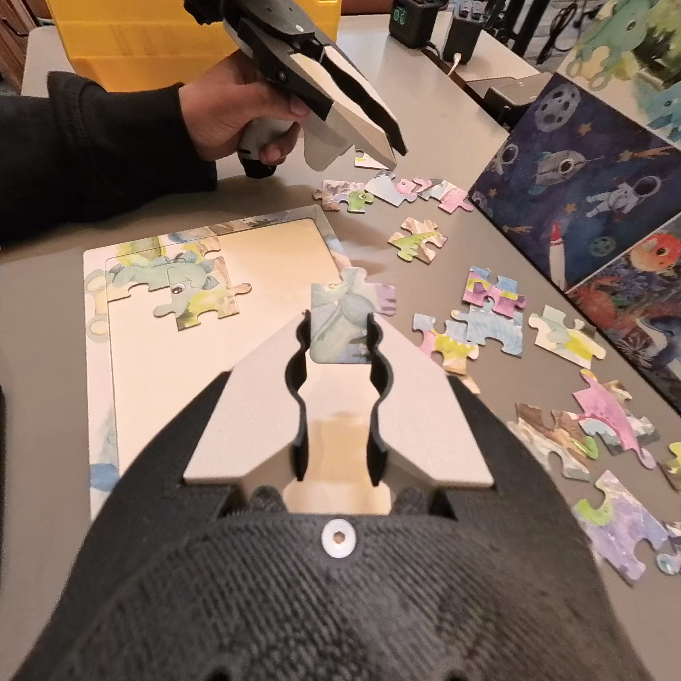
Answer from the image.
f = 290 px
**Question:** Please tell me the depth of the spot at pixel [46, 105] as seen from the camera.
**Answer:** Depth: 219 mm.

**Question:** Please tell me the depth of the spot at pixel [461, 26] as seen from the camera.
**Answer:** Depth: 446 mm.

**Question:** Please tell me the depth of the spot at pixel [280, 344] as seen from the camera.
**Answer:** Depth: 107 mm.

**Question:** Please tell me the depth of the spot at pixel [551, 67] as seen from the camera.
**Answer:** Depth: 1826 mm.

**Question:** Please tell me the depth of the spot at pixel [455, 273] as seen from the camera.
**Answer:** Depth: 272 mm.

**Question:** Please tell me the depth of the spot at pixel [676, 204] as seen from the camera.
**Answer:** Depth: 201 mm.

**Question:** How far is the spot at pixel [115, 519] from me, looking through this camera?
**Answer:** Around 56 mm.

